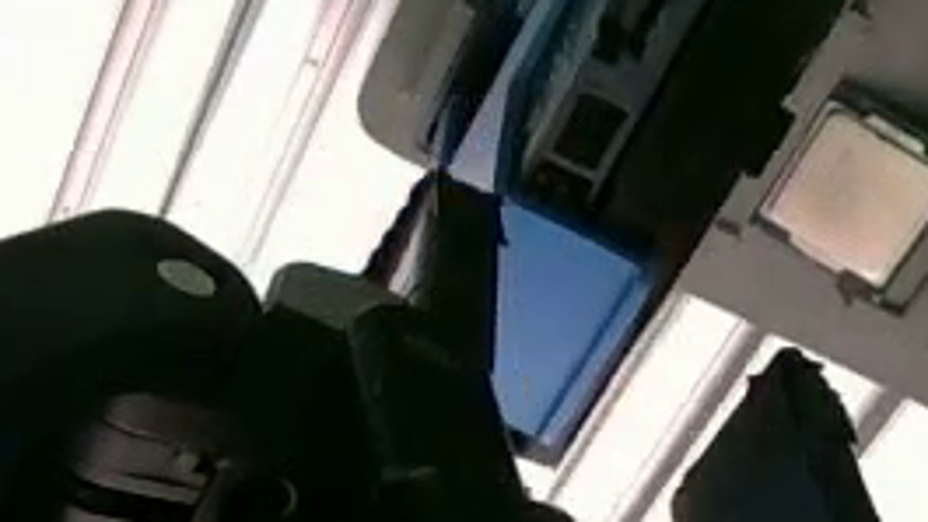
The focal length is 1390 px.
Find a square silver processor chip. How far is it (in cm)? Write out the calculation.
Location: (859, 187)
Edge pixels: (817, 262), (898, 131)
Apparent size = √((898 - 817)² + (262 - 131)²) = 154 px
True size ≈ 3.3 cm
Distance from the camera = focal length × true size / apparent size = 1390 × 3.3 / 154 = 29.8 cm
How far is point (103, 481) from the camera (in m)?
0.105
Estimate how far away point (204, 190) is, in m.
0.327
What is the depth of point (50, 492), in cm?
10.2
